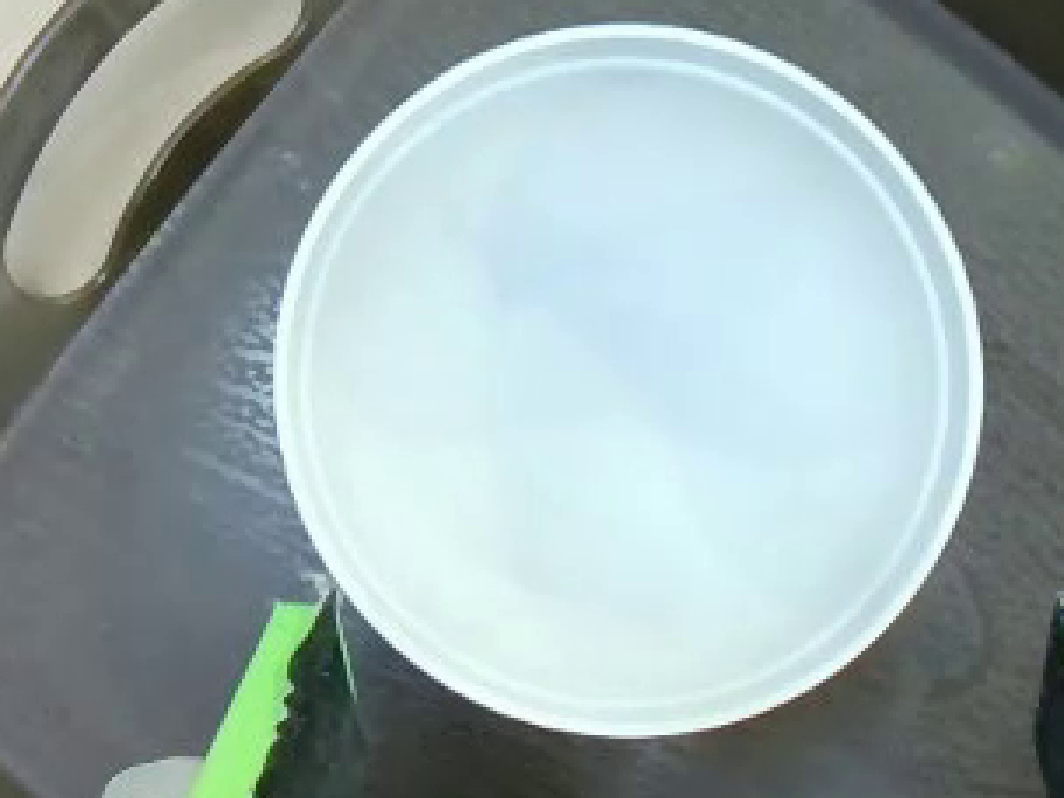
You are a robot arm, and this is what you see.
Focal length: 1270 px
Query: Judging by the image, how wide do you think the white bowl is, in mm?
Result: 114
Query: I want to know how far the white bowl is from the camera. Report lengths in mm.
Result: 242
